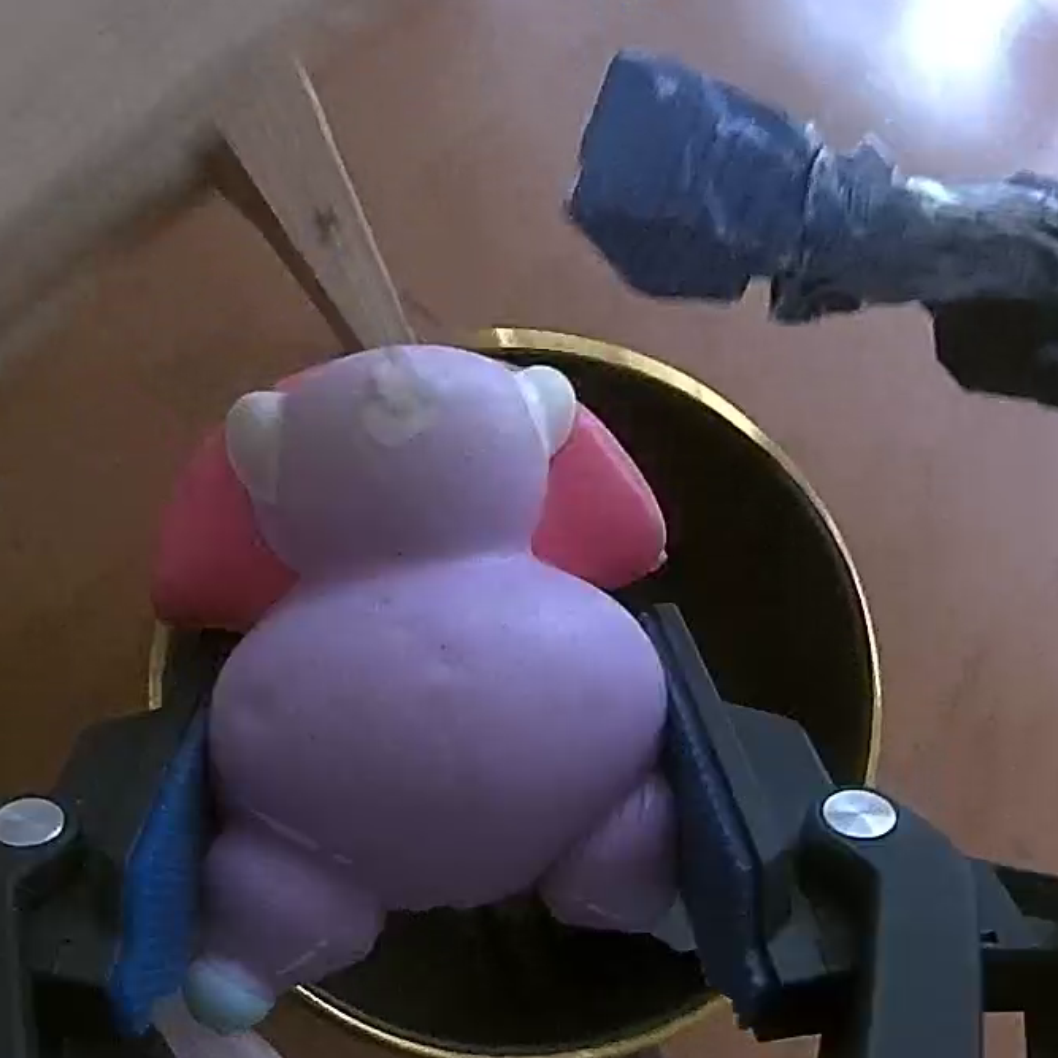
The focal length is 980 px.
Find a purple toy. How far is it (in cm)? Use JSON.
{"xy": [441, 719], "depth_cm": 8.8}
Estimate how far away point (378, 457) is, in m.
0.101
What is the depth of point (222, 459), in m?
0.112
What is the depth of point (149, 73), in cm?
14.3
